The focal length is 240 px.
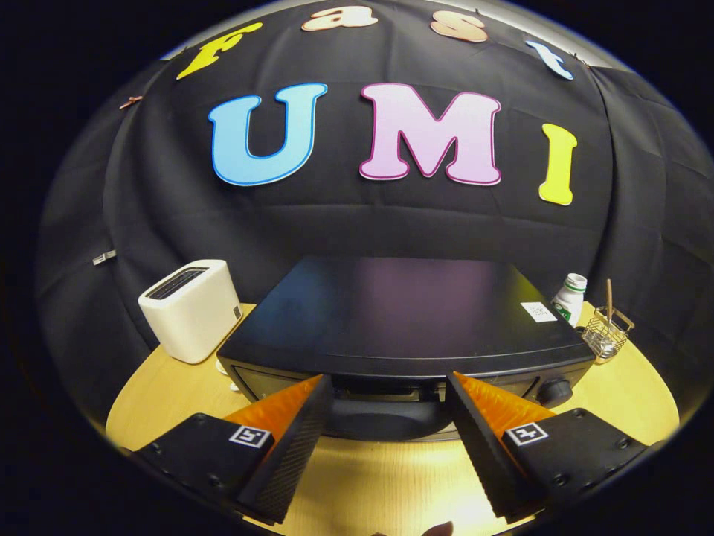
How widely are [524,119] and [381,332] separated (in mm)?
727

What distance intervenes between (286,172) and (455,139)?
0.424 meters

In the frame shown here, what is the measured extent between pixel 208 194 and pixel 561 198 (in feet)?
3.393

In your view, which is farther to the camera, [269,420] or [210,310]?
[210,310]

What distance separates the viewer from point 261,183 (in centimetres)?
55.9

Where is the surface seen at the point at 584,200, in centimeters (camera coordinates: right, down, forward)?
(73.3, -27.5, 50.6)

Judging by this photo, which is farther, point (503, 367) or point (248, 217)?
point (248, 217)

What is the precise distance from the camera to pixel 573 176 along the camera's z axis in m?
0.479

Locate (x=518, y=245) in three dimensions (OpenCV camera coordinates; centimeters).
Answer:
(46.1, -8.2, 59.3)

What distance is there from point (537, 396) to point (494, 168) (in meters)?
0.598

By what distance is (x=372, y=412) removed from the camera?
0.414 ft

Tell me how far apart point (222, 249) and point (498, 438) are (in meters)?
0.748

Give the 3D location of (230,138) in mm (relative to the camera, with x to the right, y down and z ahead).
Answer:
(-352, -394, 495)

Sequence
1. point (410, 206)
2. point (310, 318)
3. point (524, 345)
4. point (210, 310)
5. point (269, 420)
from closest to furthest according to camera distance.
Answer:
point (269, 420) → point (524, 345) → point (310, 318) → point (210, 310) → point (410, 206)

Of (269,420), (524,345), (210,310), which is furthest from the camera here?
(210,310)

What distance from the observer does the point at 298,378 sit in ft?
0.521

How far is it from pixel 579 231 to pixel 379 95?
2.564 ft

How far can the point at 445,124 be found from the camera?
47.0 cm

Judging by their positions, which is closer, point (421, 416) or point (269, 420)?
point (269, 420)

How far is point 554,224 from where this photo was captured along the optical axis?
555mm

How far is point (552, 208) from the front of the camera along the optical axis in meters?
0.534

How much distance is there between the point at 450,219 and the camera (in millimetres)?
579

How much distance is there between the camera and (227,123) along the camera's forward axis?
472mm
